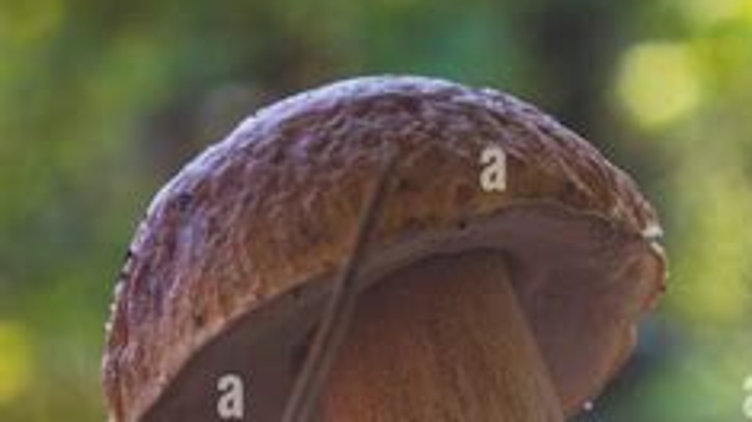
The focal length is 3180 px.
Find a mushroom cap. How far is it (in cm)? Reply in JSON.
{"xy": [302, 231], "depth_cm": 39.9}
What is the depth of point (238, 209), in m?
0.403
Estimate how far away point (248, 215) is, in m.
0.402
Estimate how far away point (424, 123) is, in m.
0.408
